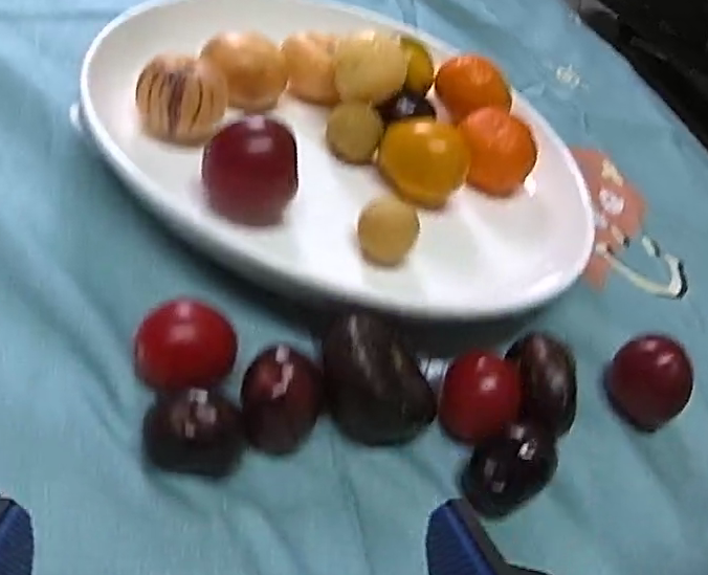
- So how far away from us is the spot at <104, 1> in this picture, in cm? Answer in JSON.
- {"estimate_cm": 37.6}
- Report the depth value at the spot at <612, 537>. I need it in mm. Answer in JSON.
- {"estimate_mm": 223}
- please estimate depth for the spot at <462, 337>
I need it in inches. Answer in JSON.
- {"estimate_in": 10.4}
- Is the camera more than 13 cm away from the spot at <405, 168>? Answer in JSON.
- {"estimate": true}
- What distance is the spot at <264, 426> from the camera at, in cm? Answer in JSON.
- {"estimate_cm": 18.8}
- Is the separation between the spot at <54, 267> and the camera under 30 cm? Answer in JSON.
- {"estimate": true}
